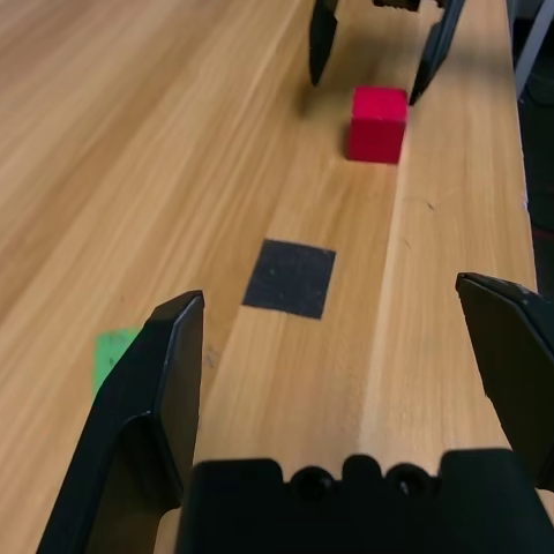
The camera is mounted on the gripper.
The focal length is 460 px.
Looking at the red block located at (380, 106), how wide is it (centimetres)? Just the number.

3.7

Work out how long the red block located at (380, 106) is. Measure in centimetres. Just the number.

5.3

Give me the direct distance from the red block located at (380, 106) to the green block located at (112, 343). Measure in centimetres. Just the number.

24.4

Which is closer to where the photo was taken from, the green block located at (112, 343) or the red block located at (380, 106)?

green block

